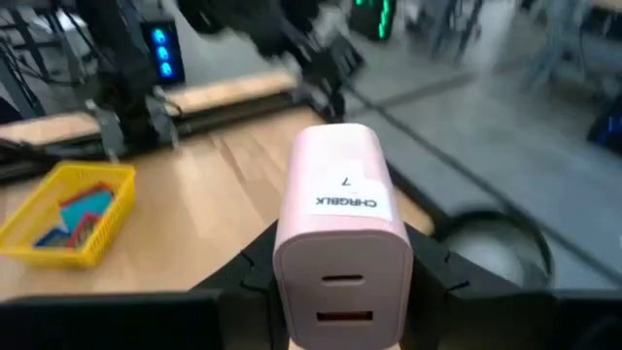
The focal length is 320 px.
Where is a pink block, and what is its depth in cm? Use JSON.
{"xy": [339, 233], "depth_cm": 6.3}
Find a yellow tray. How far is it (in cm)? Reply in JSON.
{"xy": [68, 214], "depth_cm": 42.2}
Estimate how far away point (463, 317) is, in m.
0.055
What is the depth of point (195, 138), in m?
0.631
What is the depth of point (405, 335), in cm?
7.9
